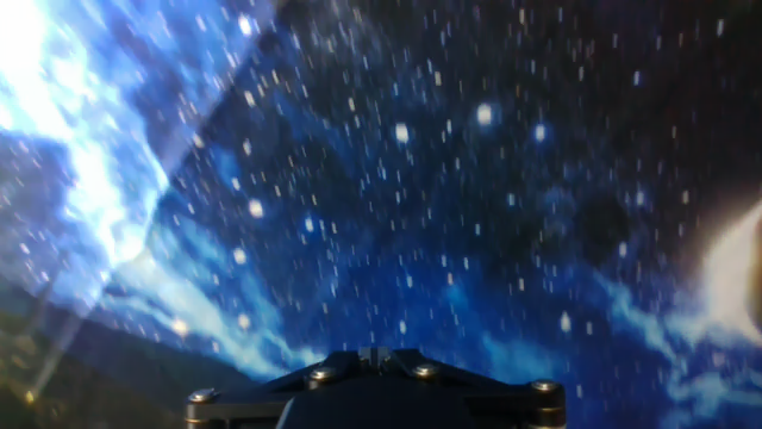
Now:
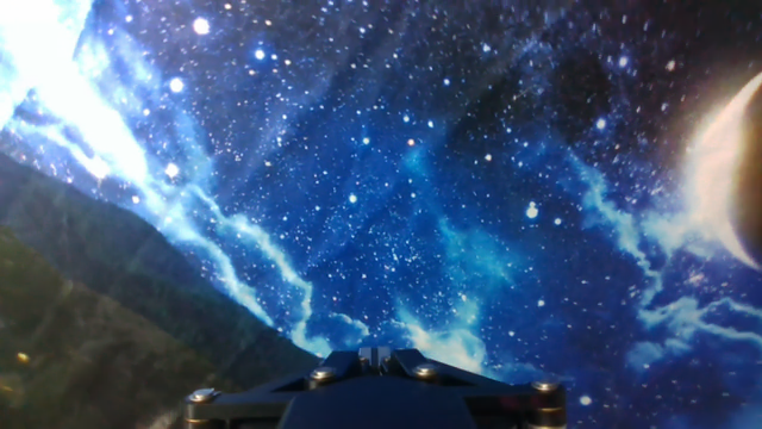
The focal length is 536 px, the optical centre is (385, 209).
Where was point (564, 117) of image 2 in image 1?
[589, 247]
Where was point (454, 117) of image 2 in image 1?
[487, 258]
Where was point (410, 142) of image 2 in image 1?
[449, 278]
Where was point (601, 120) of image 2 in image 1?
[623, 247]
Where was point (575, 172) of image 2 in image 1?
[602, 289]
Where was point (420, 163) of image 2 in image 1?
[460, 295]
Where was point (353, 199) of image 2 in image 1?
[402, 329]
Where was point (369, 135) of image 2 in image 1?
[412, 279]
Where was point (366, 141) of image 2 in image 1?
[409, 284]
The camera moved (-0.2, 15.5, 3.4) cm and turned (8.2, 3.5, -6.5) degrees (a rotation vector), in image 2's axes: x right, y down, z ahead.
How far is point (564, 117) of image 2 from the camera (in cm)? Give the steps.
Match in image 1: (589, 247)
Lens distortion: small
Corrected for the turn = (589, 247) rotated by (-8.2, -3.5, 6.5) degrees = (547, 345)
Shift in y = 345 − 117 = 228 px
Pixels from centre = 345 − 209 = 136 px
Depth = (focal length × move down − pixels from centre × move ahead) ÷ shift = (536 × 15.5 − 136 × 3.4) ÷ 228 = (8308 − 462.4) ÷ 228 = 7845.6 ÷ 228 = 34.4 cm
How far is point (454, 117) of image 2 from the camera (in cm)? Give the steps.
Match in image 1: (487, 258)
Lens distortion: small
Corrected for the turn = (487, 258) rotated by (-8.2, -3.5, 6.5) degrees = (445, 346)
Shift in y = 346 − 117 = 229 px
Pixels from centre = 346 − 209 = 137 px
Depth = (focal length × move down − pixels from centre × move ahead) ÷ shift = (536 × 15.5 − 137 × 3.4) ÷ 229 = (8308 − 465.8) ÷ 229 = 7842.2 ÷ 229 = 34.2 cm
